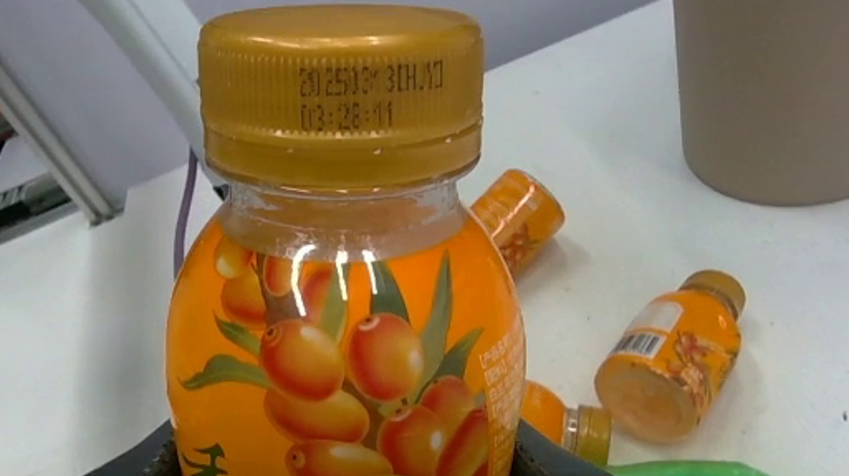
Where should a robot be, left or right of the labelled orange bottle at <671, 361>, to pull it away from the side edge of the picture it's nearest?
Left.
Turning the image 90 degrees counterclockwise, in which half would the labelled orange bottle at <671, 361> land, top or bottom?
Top.
